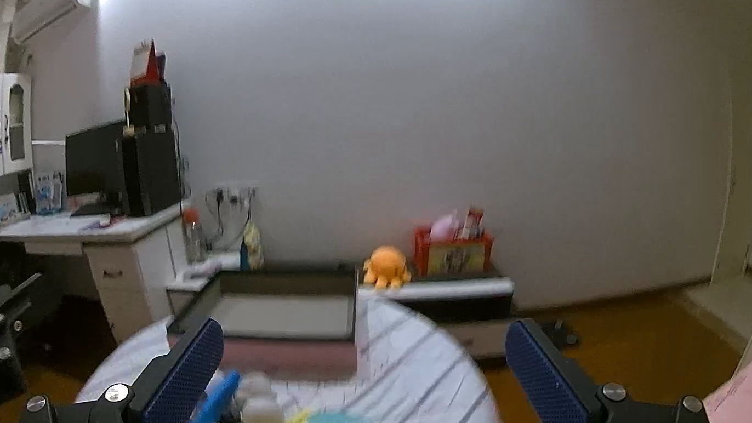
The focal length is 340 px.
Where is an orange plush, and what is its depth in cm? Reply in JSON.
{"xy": [386, 269], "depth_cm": 129.7}
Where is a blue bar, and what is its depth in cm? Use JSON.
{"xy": [213, 404], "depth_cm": 30.1}
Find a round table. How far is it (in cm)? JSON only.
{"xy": [440, 404], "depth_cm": 33.9}
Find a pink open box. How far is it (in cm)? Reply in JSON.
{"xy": [282, 316], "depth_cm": 54.2}
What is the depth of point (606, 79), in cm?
133.9
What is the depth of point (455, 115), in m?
1.422
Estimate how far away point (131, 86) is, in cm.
112.5
